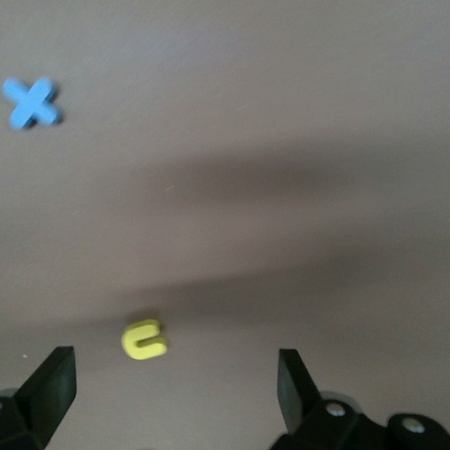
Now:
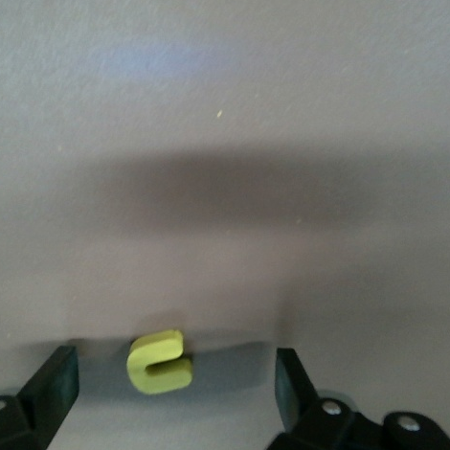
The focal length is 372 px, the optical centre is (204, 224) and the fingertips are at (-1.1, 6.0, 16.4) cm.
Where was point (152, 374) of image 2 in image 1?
[140, 346]
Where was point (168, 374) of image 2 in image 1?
[151, 345]
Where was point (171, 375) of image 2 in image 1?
[153, 346]
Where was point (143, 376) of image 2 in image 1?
[133, 347]
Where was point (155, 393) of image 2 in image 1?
[142, 358]
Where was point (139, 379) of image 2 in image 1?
[131, 349]
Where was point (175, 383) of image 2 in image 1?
[158, 351]
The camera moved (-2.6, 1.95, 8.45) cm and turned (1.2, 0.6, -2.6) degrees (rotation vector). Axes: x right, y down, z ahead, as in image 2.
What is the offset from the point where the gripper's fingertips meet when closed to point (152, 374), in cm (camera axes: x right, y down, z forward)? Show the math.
Same point in image 1: (140, 346)
Lens distortion: small
With the camera's turn undone = (140, 346) rotated by (-1.2, -0.6, 2.6) degrees = (130, 352)
Parallax in x = 130 − 152 = -22 px
Pixels from centre = 130 − 204 = -74 px
Depth = (focal length × move right − pixels from centre × move ahead) ÷ parallax = (372 × (-2.6) − (-74) × 8.45) ÷ (-22) = (-967.2 − (-625.3)) ÷ (-22) = -341.9 ÷ (-22) = 15.5 cm
Right of the camera = (x − centre x) × depth ÷ focal length = (152 − 204) × 15.5 ÷ 372 = -2.2 cm
Down from the camera = (y − centre y) × depth ÷ focal length = (374 − 224) × 15.5 ÷ 372 = 6.2 cm
From the fingertips = (right, down, depth) − fingertips = (-2.2, 6.2, 15.5) − (-1.1, 6.0, 16.4) = (-1.1, 0.2, -0.9) cm
Between the fingers? yes
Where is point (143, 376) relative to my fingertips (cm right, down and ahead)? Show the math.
Same point in image 1: (133, 347)
Lens distortion: small
With the camera's turn undone = (133, 347) rotated by (-1.2, -0.6, 2.6) degrees = (123, 352)
Parallax in y = 352 − 376 = -24 px
Pixels from centre = 352 − 224 = 128 px
Depth = (focal length × move down − pixels from centre × move ahead) ÷ parallax = (372 × 1.95 − 128 × 8.45) ÷ (-24) = (725.4 − 1081.6) ÷ (-24) = -356.2 ÷ (-24) = 14.8 cm
Right of the camera = (x − centre x) × depth ÷ focal length = (143 − 204) × 14.8 ÷ 372 = -2.4 cm
Down from the camera = (y − centre y) × depth ÷ focal length = (376 − 224) × 14.8 ÷ 372 = 6.0 cm
From the fingertips = (right, down, depth) − fingertips = (-2.4, 6.0, 14.8) − (-1.1, 6.0, 16.4) = (-1.3, 0.0, -1.6) cm
Between the fingers? yes
